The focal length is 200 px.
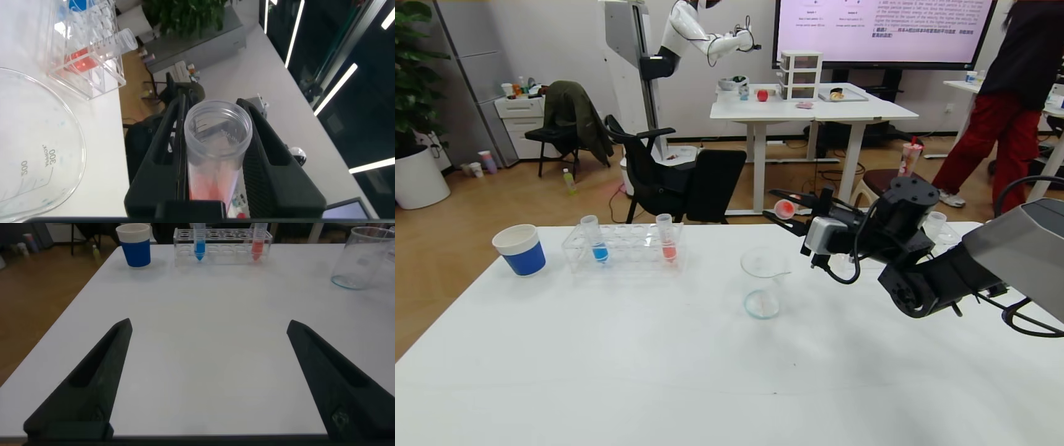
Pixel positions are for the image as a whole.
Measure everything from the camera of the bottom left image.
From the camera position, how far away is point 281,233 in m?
2.81

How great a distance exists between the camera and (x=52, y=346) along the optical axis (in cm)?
30.6

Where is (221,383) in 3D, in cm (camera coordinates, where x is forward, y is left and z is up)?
(25.7, -3.5, -6.4)

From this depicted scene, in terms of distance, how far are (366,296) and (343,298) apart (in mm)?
55

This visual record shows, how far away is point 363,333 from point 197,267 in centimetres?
36.5

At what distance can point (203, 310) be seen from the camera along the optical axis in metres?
0.37

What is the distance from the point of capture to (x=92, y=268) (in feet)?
7.16

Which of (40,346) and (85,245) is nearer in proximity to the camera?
(40,346)

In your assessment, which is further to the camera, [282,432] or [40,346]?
[40,346]

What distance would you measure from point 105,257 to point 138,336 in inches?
99.11

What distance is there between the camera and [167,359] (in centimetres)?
28.7

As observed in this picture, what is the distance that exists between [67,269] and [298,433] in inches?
102.42

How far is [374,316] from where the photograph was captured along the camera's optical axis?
36.1 cm

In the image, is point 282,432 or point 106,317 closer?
point 282,432

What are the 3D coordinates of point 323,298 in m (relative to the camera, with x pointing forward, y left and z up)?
(0.402, -0.263, 0.071)

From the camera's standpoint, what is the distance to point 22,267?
7.246 feet

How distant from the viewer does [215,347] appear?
304 millimetres
